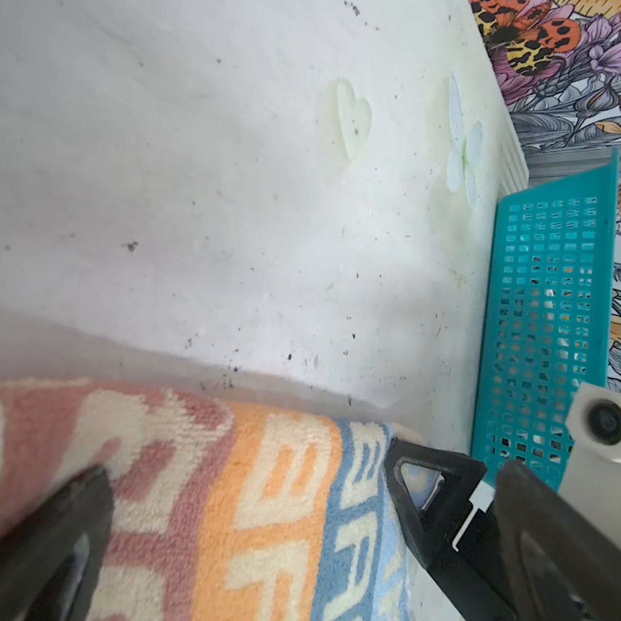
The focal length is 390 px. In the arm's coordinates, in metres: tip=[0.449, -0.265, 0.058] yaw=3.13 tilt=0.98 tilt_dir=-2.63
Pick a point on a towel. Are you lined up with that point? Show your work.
Towel: pixel (220, 502)
Spot straight below the gripper: (220, 453)
Error right in the picture: about 0.000 m
Error up in the picture: about -0.014 m
Picture right, in the arm's axes = (cos(yaw), sin(yaw)) = (cos(3.13), sin(3.13)) = (-1.000, 0.012)
Picture up, in the arm's axes = (-sin(yaw), cos(yaw)) = (-0.012, -1.000)
Move = error right * picture right + error up * picture up = 0.000 * (-1.000, 0.012) + (-0.014) * (-0.012, -1.000) = (0.000, 0.014) m
Target = tip + move = (0.449, -0.265) + (0.000, 0.014) = (0.449, -0.251) m
Length of the move = sqrt(0.000^2 + 0.014^2) = 0.014 m
Lined up (within 0.02 m)? 0.014 < 0.02, so yes
